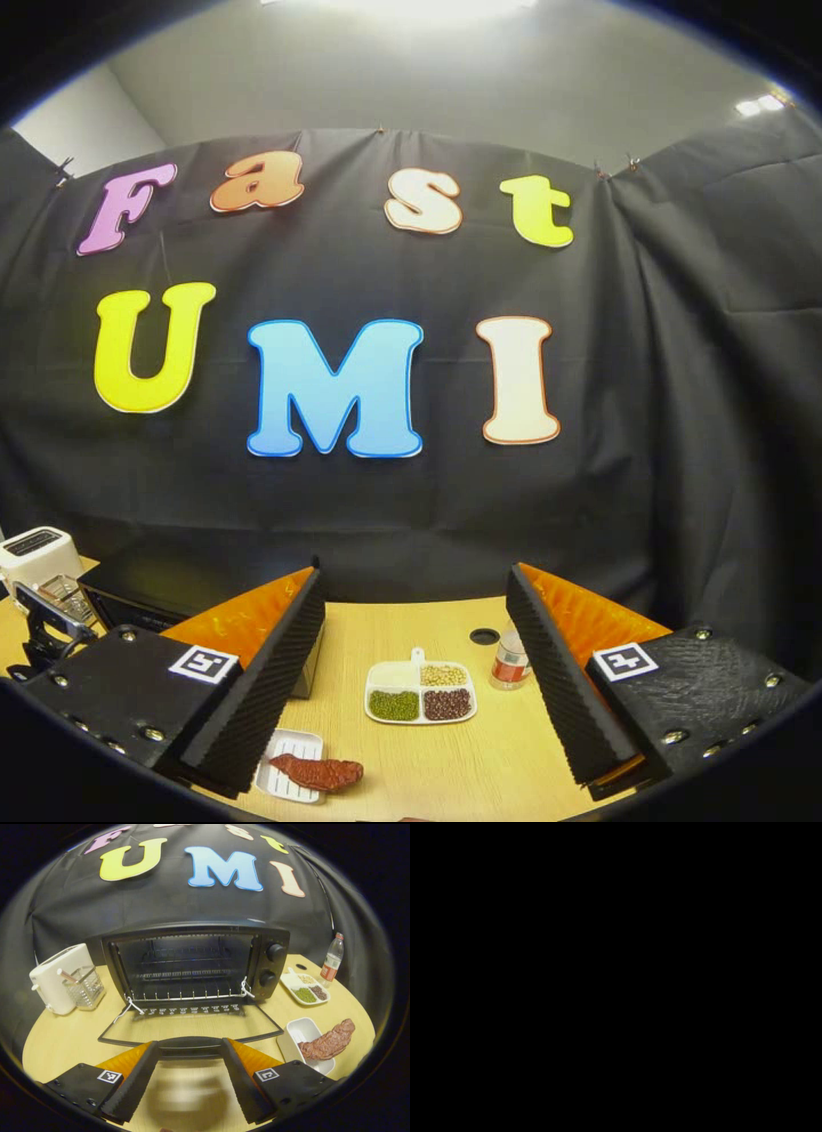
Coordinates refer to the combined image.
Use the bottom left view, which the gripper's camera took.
### how far is the point at [219, 1003] from the black electric oven at [255, 937] in real life
1) 69 centimeters
2) 28 centimeters
3) 44 centimeters
4) 18 centimeters
4

### what is distance of the black electric oven at [255, 937] to the camera
1) 7 centimeters
2) 23 centimeters
3) 13 centimeters
4) 40 centimeters
2

### What's the distance from my viewpoint to the point at [94, 1046]?
1) 11 centimeters
2) 32 centimeters
3) 19 centimeters
3

